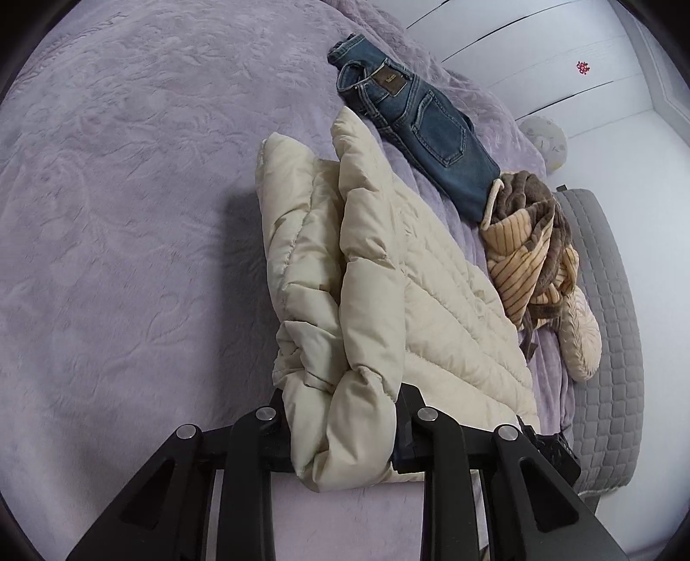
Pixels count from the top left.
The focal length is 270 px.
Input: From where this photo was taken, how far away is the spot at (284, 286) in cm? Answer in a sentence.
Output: The range from the camera to the spot at (284, 286) is 10.2 centimeters.
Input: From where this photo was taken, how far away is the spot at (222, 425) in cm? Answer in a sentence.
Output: The range from the camera to the spot at (222, 425) is 13.3 centimeters.
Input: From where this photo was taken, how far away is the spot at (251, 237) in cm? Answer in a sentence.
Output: The range from the camera to the spot at (251, 237) is 17.6 centimeters.
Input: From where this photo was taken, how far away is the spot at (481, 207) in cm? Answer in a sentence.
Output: The range from the camera to the spot at (481, 207) is 45.4 centimeters.
